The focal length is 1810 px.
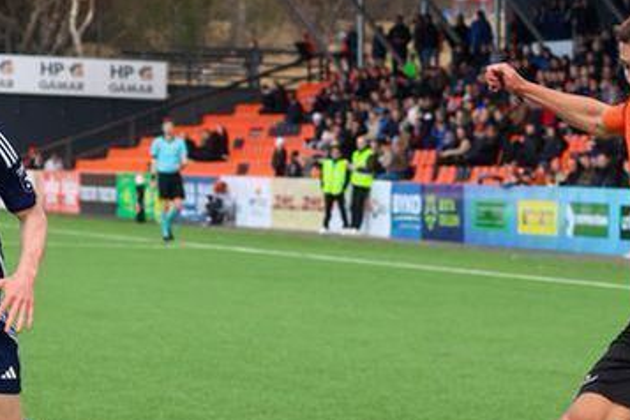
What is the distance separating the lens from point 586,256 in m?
26.3

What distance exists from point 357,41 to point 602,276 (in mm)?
26987

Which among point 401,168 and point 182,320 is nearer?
point 182,320

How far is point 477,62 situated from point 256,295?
22702 millimetres

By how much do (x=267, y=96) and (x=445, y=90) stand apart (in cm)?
963

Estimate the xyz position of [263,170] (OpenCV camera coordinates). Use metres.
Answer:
(-1.18, -0.91, 41.73)

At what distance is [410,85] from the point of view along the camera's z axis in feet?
134

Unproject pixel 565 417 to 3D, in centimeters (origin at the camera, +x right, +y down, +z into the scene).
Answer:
(81, 67, 578)

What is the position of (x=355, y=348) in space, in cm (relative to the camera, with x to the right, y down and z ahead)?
(32, 109, 1417)

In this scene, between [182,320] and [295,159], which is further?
[295,159]

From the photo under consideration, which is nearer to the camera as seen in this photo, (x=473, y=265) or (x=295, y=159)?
(x=473, y=265)

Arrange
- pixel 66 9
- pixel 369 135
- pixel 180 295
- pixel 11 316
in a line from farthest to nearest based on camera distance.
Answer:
pixel 66 9, pixel 369 135, pixel 180 295, pixel 11 316

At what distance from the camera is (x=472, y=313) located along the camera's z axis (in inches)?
687

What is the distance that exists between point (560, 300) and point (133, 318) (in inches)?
192

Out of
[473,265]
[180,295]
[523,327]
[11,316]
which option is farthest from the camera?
[473,265]

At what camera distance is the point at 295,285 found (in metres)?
20.9

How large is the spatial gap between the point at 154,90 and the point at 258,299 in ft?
109

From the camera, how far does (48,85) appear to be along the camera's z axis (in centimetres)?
4987

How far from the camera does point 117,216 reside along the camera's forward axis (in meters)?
40.0

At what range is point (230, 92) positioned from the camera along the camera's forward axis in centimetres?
5211

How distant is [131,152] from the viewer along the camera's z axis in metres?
48.1

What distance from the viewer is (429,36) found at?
44237 millimetres

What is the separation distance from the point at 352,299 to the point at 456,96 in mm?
19694
